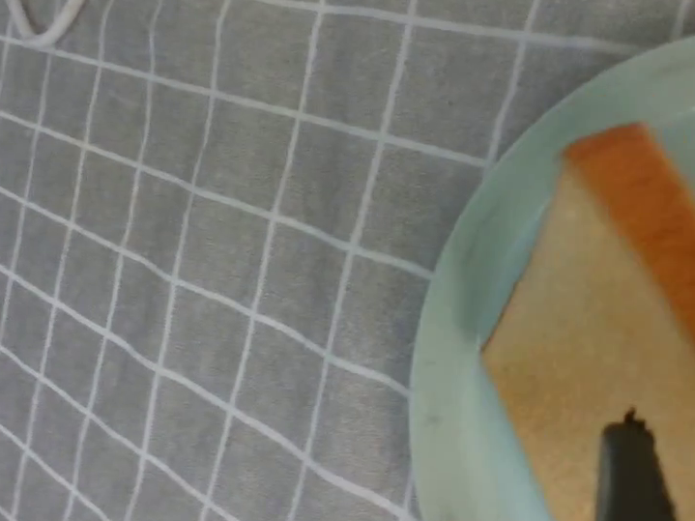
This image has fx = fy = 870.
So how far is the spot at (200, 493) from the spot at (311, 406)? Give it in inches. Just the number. 3.0
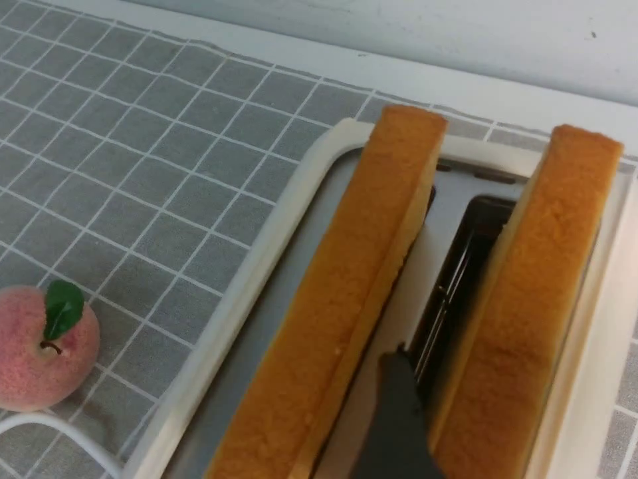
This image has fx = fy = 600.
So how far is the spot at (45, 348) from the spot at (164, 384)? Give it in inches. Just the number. 3.0
